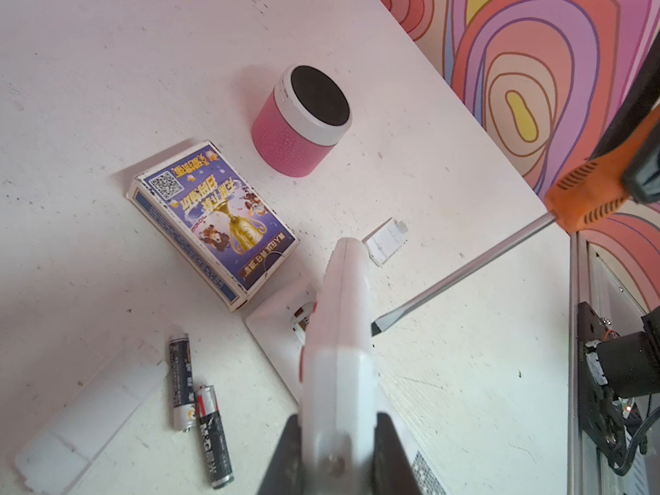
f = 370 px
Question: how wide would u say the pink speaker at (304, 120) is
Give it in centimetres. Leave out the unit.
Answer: 5.7

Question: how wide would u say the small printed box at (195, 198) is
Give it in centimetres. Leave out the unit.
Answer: 5.9

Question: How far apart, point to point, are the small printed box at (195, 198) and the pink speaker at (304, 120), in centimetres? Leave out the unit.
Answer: 9.1

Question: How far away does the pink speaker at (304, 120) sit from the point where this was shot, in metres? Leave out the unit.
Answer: 0.257

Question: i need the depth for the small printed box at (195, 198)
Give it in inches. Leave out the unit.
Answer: 8.5

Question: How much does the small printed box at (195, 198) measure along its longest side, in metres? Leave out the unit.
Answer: 0.088

